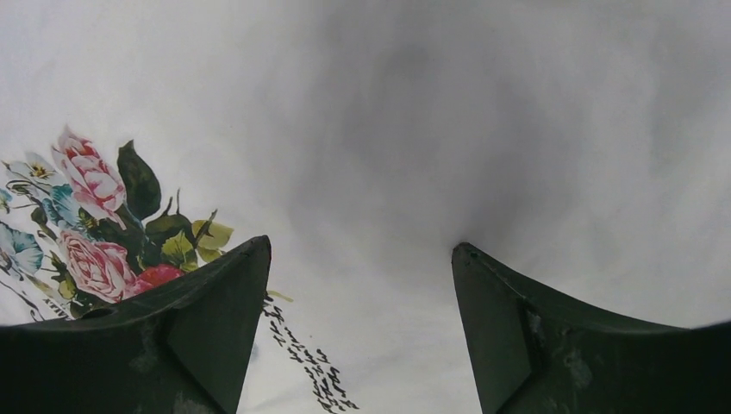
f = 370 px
please estimate depth for the spot at pixel (x=692, y=63) Answer: 3.9 inches, roughly.
please estimate depth for the spot at pixel (x=615, y=202) Answer: 4.8 inches, roughly.
please estimate depth for the spot at pixel (x=128, y=120) Answer: 7.0 inches, roughly.
please estimate depth for the spot at pixel (x=453, y=37) Answer: 4.6 inches, roughly.
please estimate depth for the spot at pixel (x=162, y=167) Answer: 7.2 inches, roughly.
please estimate depth for the spot at pixel (x=153, y=97) Answer: 6.5 inches, roughly.
I want to know how far the spot at pixel (x=694, y=143) is from the camera. Answer: It's 4.2 inches away.
Distance of the spot at pixel (x=694, y=143) relative to the spot at pixel (x=128, y=120)? Answer: It comes to 8.8 inches.
